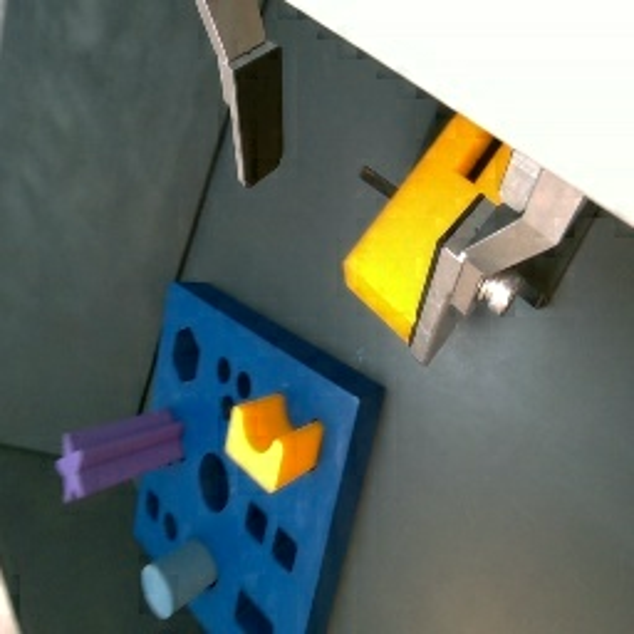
The scene depth at the spot at column 256, row 598 is 34 centimetres.
The estimated depth of the spot at column 182, row 308 from the camera is 39 centimetres.
The distance between the lens and the spot at column 340, row 130 is 34 centimetres.
The estimated depth of the spot at column 251, row 283 from the camera is 40 centimetres.
distance from the spot at column 248, row 177 to the spot at column 251, row 283 is roughly 25 centimetres
The z-distance from the camera to the spot at column 53, row 461 is 51 centimetres.
The direct distance between the spot at column 182, row 308 and the spot at column 340, row 130 works out to 20 centimetres.
